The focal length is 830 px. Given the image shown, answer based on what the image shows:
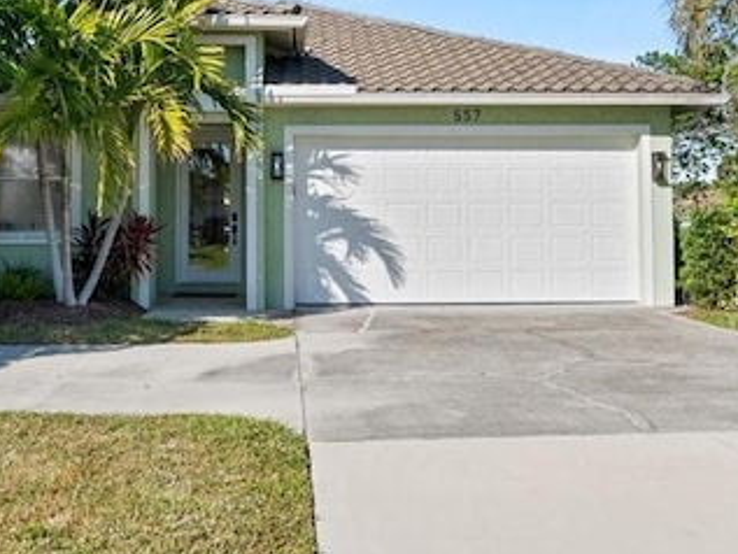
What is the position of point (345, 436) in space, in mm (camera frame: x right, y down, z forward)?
(-157, 999, 5312)

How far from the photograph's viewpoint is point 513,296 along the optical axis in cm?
1242

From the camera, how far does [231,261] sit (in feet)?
43.6

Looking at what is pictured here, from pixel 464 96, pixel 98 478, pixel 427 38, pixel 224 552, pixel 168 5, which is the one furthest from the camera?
pixel 427 38

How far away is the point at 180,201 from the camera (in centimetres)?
1299

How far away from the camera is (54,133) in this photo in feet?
31.2

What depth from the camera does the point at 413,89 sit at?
11.8m

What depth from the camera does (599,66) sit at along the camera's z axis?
1363 cm

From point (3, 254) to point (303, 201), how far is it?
445 cm

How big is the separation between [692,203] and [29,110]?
33.1ft

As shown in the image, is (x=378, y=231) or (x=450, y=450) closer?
(x=450, y=450)

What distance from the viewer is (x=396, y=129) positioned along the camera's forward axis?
476 inches

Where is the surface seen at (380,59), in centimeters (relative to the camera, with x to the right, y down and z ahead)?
(17, -354, 1341)

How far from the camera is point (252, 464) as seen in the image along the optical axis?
15.1 ft

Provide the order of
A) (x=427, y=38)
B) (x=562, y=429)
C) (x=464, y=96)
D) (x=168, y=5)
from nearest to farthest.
(x=562, y=429), (x=168, y=5), (x=464, y=96), (x=427, y=38)

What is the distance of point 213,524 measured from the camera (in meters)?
3.75

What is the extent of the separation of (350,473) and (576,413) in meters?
2.11

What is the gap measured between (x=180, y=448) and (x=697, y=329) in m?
7.32

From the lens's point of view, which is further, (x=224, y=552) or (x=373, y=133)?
(x=373, y=133)

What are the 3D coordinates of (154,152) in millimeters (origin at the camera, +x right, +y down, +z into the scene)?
(-3072, -1785, 11668)

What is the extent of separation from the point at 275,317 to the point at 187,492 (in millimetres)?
6758

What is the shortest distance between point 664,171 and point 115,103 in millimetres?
7793

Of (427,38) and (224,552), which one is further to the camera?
(427,38)
